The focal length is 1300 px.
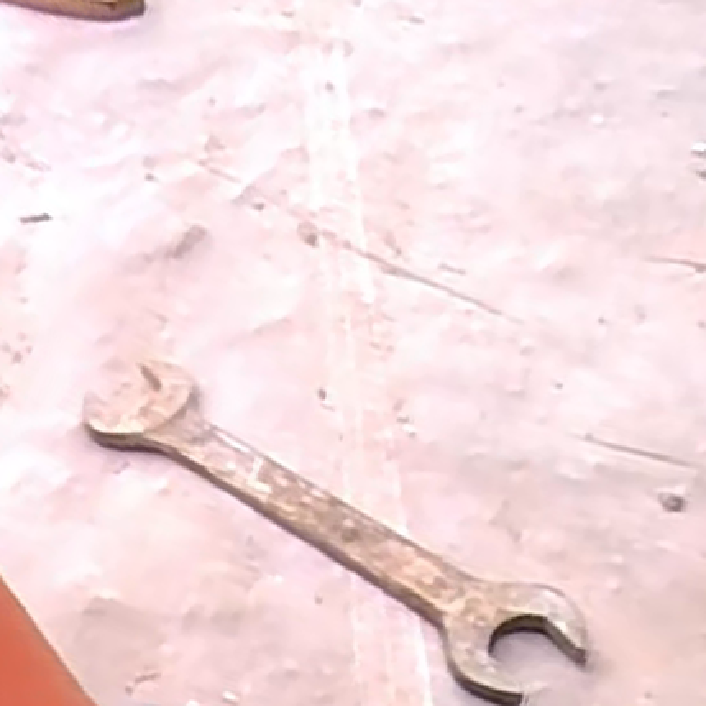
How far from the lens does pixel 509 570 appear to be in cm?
58.5

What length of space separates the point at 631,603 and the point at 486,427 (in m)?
0.120

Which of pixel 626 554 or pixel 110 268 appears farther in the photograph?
pixel 110 268

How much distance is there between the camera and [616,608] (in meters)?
0.571

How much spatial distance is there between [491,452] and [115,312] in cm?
22.5

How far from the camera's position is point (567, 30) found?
90.9 cm

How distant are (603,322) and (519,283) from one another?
54 mm

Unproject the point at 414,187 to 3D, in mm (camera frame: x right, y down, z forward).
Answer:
(37, -99, 792)

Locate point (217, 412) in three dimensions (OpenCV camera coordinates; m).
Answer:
(-0.070, 0.031, 0.671)

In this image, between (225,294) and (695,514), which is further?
(225,294)

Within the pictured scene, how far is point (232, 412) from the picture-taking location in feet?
2.196

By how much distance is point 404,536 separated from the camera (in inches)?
23.50

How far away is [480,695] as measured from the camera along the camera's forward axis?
53.9 cm

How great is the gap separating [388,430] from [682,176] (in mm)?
255

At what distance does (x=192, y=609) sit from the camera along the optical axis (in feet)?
1.873

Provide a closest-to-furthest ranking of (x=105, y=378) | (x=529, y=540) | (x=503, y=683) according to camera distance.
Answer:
(x=503, y=683) → (x=529, y=540) → (x=105, y=378)

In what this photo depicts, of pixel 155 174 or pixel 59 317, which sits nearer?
pixel 59 317

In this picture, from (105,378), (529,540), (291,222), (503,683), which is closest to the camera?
(503,683)

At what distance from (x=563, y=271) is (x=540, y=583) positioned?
0.721 feet

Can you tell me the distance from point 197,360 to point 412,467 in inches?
5.50

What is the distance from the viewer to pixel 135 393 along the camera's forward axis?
66.9cm

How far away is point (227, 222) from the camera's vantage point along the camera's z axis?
2.568ft

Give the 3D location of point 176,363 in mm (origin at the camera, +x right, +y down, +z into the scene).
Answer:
(-94, 6, 695)
